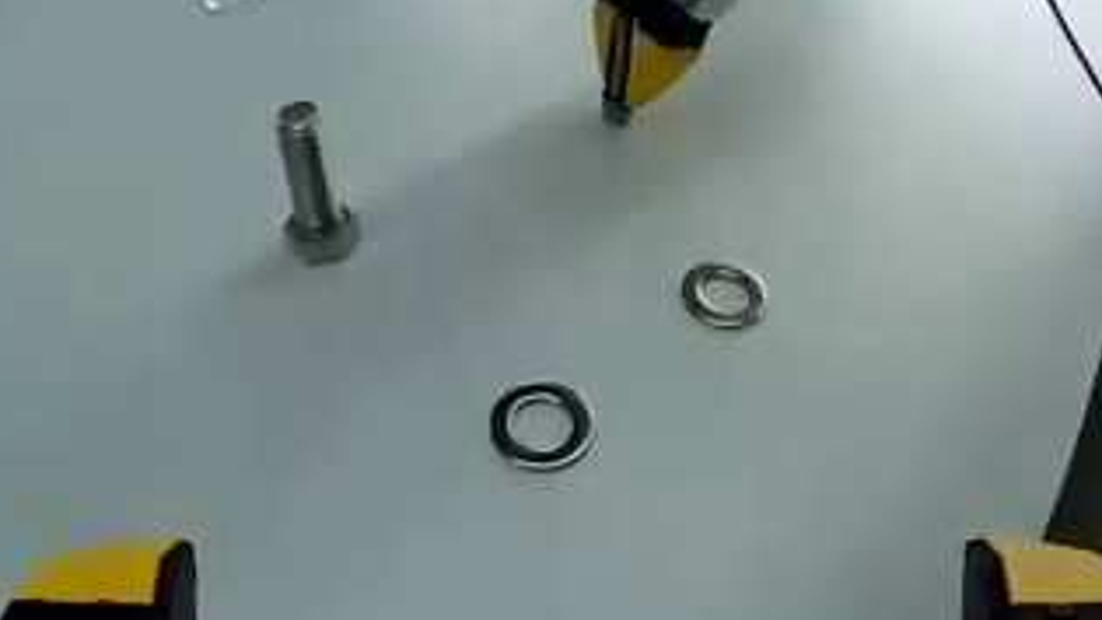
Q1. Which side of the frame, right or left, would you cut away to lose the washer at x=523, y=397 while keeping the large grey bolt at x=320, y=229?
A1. right

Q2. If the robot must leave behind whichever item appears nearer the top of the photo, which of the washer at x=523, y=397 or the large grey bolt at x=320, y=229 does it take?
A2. the washer

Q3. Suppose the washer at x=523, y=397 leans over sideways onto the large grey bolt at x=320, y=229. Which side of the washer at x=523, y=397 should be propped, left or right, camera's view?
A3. left

